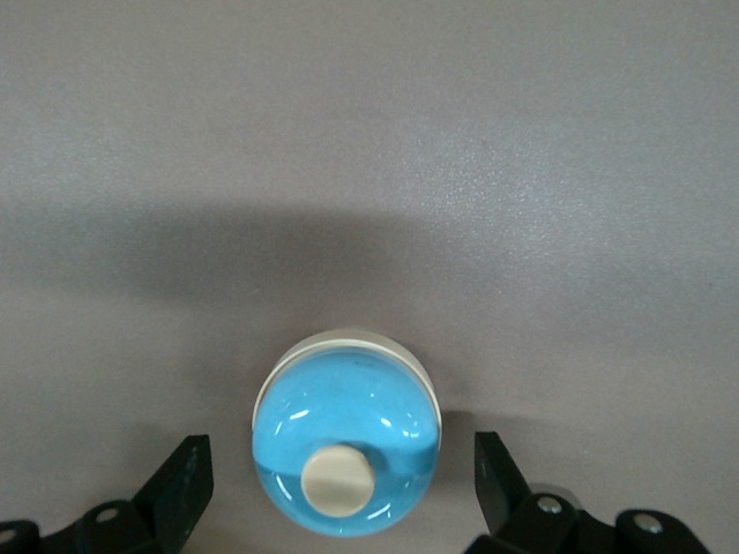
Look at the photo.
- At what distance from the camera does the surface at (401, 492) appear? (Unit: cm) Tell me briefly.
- The surface at (401, 492) sits 12.9 cm from the camera.
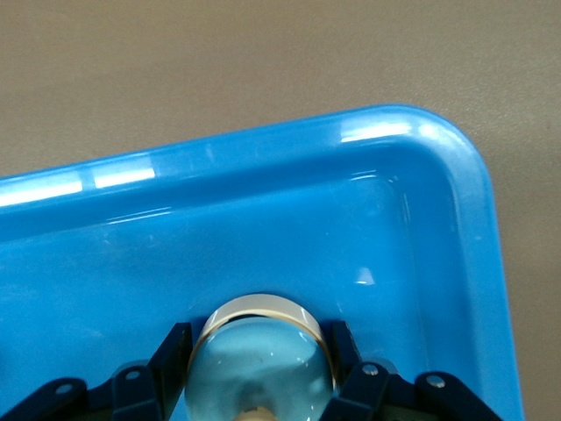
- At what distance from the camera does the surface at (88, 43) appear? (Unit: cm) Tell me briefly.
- The surface at (88, 43) sits 15.4 cm from the camera.
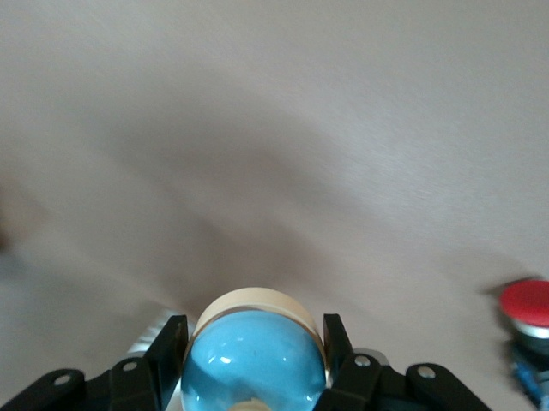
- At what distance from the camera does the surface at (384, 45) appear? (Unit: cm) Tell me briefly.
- The surface at (384, 45) sits 18.6 cm from the camera.
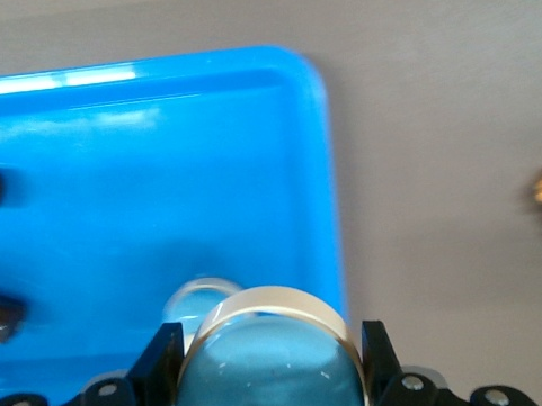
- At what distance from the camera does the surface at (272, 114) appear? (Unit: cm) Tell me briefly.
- The surface at (272, 114) sits 30.0 cm from the camera.
